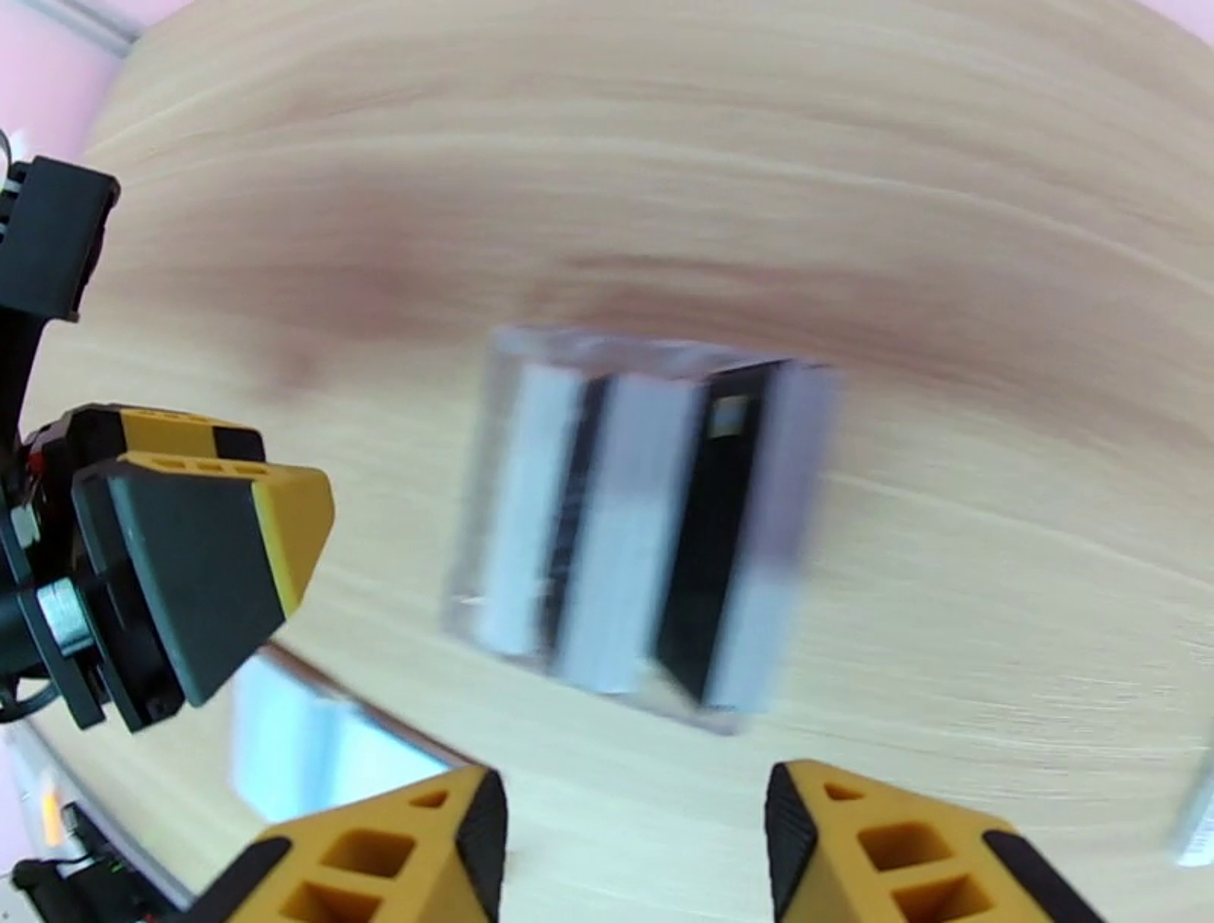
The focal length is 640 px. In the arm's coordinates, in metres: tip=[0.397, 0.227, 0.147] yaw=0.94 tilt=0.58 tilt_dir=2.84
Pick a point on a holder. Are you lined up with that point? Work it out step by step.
Holder: pixel (304, 744)
Spot straight below the gripper: (689, 692)
Gap right in the picture: about -0.195 m
Gap up in the picture: about -0.069 m
Picture right, in the arm's axes = (cos(yaw), sin(yaw)) = (cos(0.94), sin(0.94)) = (0.590, 0.808)
Picture up, in the arm's axes = (-sin(yaw), cos(yaw)) = (-0.808, 0.590)
Move = gap right * picture right + gap up * picture up = -0.195 * (0.590, 0.808) + (-0.069) * (-0.808, 0.590) = (-0.059, -0.198) m
Goal = tip + move = (0.397, 0.227) + (-0.059, -0.198) = (0.338, 0.029) m
Distance to move = sqrt((-0.059)^2 + (-0.198)^2) = 0.207 m
Lined up (within 0.02 m)? 0.207 >= 0.02, so no
